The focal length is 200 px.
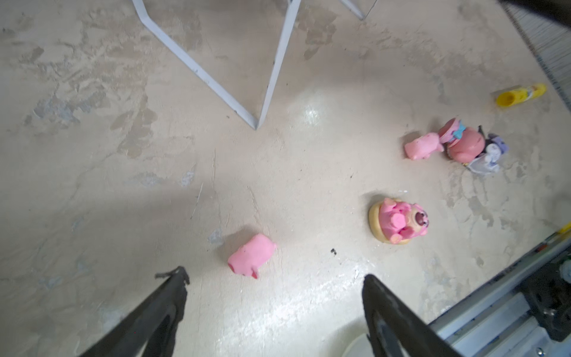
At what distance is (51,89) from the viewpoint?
8.70 inches

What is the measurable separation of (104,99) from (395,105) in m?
0.40

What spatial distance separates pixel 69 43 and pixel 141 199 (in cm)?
20.1

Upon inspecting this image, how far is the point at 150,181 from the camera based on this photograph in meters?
0.22

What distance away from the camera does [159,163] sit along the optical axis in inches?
8.82

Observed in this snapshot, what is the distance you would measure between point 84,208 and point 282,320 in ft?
0.74

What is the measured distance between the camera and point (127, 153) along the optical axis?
0.722 feet

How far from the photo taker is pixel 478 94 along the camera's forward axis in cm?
36.6

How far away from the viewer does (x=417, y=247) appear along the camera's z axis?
0.26m

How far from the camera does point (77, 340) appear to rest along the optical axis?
0.17m

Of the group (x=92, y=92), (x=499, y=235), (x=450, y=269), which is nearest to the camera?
(x=92, y=92)

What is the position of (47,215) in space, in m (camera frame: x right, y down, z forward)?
(-0.217, 0.040, 0.192)

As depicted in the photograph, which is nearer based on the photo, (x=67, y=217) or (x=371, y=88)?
(x=67, y=217)

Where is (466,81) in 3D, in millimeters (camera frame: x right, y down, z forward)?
(355, -156, 368)

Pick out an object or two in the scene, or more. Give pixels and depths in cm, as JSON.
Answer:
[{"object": "pink pig", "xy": [251, 255], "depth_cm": 19.2}, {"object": "pink bear", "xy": [398, 221], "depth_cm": 22.9}]

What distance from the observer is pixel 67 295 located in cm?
18.0

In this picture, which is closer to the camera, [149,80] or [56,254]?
[56,254]

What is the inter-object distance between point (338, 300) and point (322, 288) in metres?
0.02
